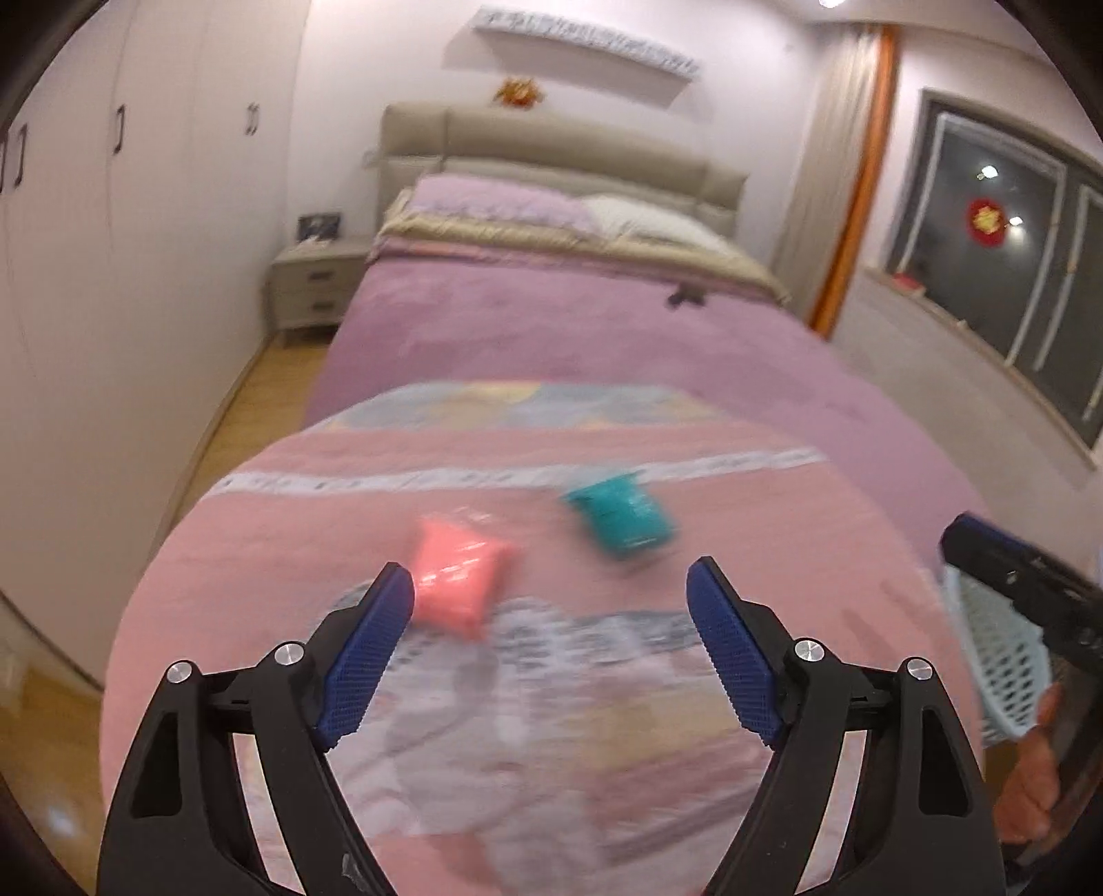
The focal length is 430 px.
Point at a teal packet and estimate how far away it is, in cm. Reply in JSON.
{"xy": [620, 517], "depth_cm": 22.5}
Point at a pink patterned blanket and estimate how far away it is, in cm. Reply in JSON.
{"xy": [620, 723], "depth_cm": 16.3}
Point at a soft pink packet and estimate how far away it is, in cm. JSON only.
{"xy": [461, 572], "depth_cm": 18.6}
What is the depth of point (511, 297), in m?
1.042
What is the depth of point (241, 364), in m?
1.348
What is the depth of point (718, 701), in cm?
17.4
